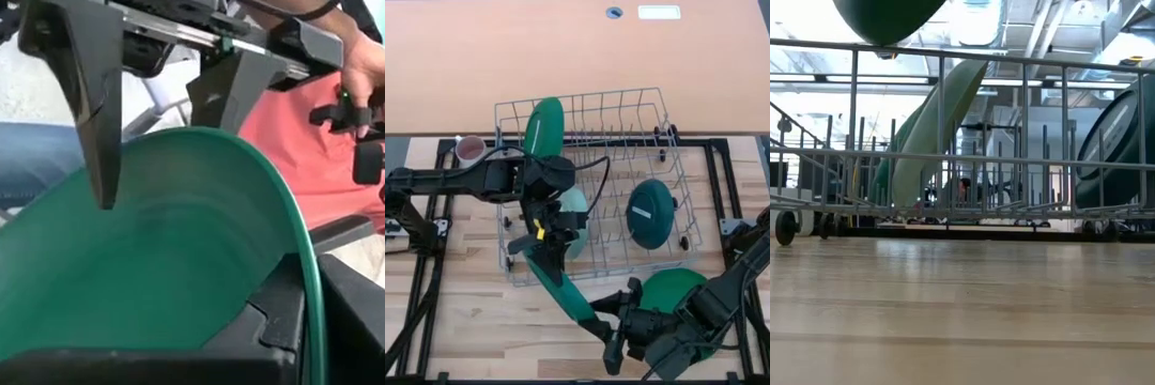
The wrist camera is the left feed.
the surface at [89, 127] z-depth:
16.1 centimeters
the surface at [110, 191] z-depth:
16.9 centimeters
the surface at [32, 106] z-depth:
164.5 centimeters
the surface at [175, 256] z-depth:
17.5 centimeters
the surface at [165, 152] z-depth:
17.7 centimeters
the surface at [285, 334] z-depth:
6.0 centimeters
